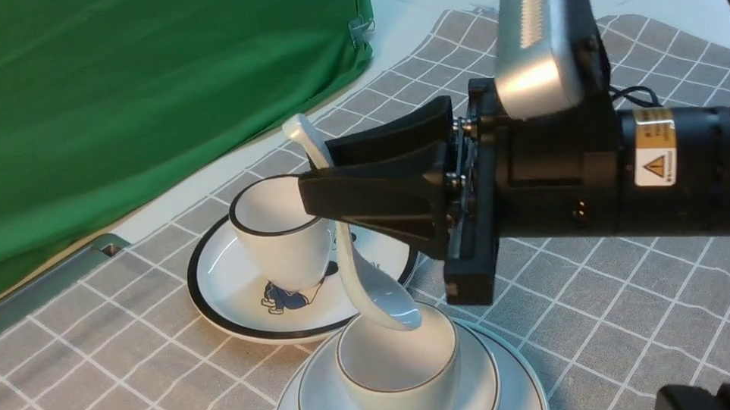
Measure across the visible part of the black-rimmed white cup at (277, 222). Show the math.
Real size ≈ 9.3 cm
Edges: (249, 185), (321, 280)
Size in the image = sqrt((321 - 249)^2 + (280 - 185)^2) = 119 px
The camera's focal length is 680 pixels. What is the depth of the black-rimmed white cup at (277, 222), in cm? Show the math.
Distance from the camera = focal length * real size / size in the image = 680 * 9.3 / 119 = 53.1 cm
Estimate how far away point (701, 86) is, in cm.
78.2
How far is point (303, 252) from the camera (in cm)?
51.8
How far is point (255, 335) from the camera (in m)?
0.507
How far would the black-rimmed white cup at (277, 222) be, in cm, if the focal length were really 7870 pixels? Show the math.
Distance from the camera = focal length * real size / size in the image = 7870 * 9.3 / 119 = 615.1 cm
